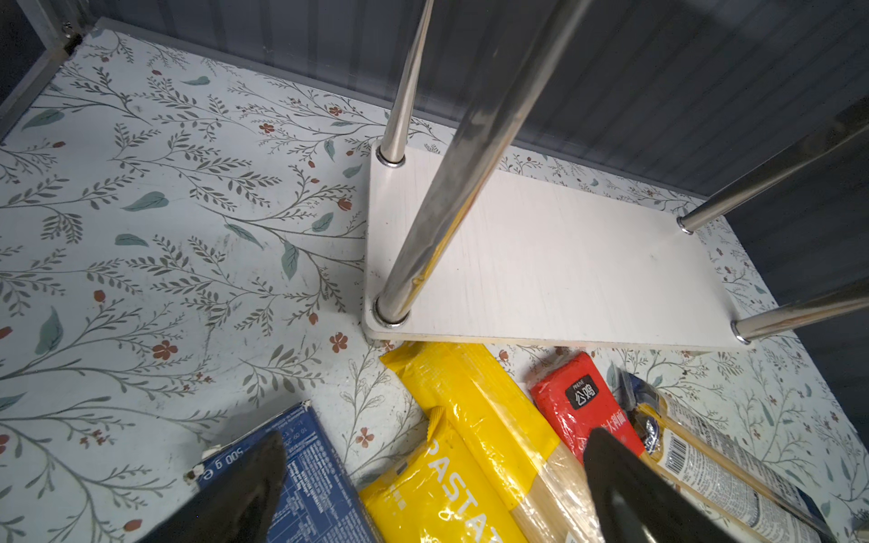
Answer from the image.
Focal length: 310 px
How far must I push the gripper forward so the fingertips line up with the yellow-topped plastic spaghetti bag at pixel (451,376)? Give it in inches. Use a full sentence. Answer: The yellow-topped plastic spaghetti bag at pixel (451,376) lies ahead of the gripper tips, along the gripper axis, by 5.6 inches.
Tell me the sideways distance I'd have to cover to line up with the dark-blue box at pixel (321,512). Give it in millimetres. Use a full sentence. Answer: The arm's lateral step to align the jaws with the dark-blue box at pixel (321,512) is 73 millimetres left.
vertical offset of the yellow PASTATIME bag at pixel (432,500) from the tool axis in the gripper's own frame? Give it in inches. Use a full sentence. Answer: The up/down offset of the yellow PASTATIME bag at pixel (432,500) from the tool axis, in the tool frame, is 6.2 inches down.
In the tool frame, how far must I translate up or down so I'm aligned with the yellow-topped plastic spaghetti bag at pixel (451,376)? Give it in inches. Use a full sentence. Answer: The up/down move of the end effector in its own frame that lines it up with the yellow-topped plastic spaghetti bag at pixel (451,376) is 4.4 inches down.
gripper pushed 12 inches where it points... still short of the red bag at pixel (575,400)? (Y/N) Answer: N
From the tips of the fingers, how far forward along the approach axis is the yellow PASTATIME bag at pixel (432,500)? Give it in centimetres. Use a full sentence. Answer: Moving straight along its axis, the tool tip reaches the level of the yellow PASTATIME bag at pixel (432,500) after 7.1 centimetres.
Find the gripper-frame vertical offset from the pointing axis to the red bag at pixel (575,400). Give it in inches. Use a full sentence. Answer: The gripper's vertical error to the red bag at pixel (575,400), expressed in its own frame, is 6.3 inches down.
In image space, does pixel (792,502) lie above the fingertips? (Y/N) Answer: N.
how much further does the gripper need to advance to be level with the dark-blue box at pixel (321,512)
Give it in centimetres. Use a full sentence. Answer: Ignoring sideways offset, the dark-blue box at pixel (321,512) is ahead of the fingertips along the gripper's pointing direction by 5.1 centimetres.
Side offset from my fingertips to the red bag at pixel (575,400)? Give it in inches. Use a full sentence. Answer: The left-right offset of the red bag at pixel (575,400) with respect to the end effector is 5.7 inches right.
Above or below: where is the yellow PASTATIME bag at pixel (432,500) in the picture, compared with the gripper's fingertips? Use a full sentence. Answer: The yellow PASTATIME bag at pixel (432,500) appears below the gripper's fingertips in the picture.
